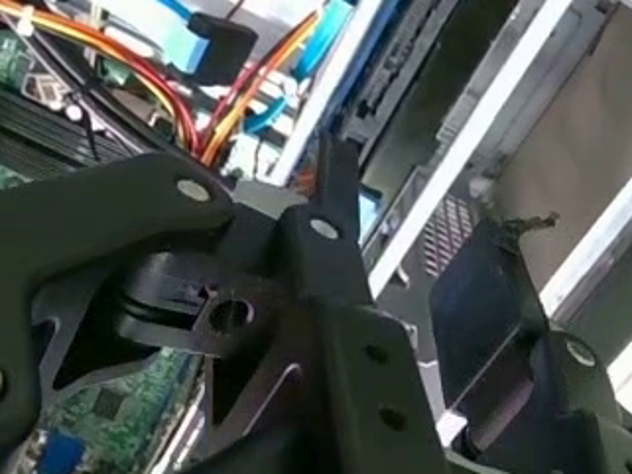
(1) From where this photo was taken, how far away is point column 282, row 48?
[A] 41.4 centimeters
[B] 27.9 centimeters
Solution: B
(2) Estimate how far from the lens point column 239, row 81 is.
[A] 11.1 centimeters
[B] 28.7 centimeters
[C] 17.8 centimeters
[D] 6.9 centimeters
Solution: B
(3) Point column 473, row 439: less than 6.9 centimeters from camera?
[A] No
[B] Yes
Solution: A
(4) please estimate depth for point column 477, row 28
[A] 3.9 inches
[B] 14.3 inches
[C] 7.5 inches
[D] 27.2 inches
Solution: C
